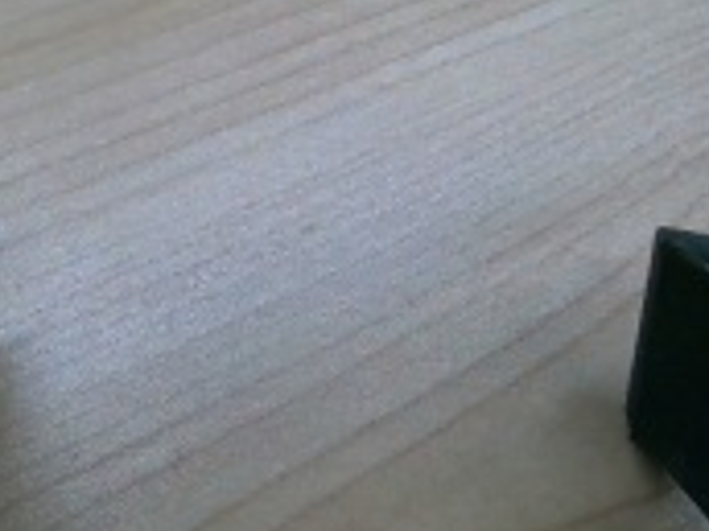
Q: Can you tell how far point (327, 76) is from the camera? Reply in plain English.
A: Close to 12.6 centimeters.
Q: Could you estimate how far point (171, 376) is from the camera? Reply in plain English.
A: It's about 10.3 centimeters away.
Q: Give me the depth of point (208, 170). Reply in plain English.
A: Looks like 11.6 centimeters.
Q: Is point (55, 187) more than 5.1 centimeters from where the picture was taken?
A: yes
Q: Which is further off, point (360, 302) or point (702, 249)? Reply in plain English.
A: I'd go with point (360, 302).
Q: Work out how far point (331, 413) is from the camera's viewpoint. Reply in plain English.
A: 10.4 centimeters or so.
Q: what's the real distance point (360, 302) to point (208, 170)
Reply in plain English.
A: About 2.7 centimeters.
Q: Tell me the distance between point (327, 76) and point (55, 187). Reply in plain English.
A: About 4.1 centimeters, straight-line.
